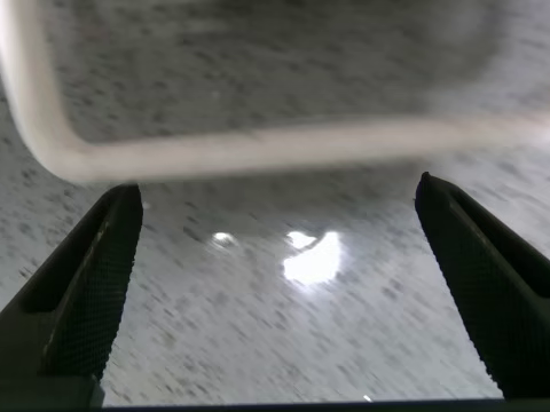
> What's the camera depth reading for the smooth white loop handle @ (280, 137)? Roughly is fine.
Approximately 135 millimetres.
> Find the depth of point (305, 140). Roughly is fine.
Approximately 136 millimetres.
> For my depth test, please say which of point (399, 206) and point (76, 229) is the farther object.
Point (399, 206).
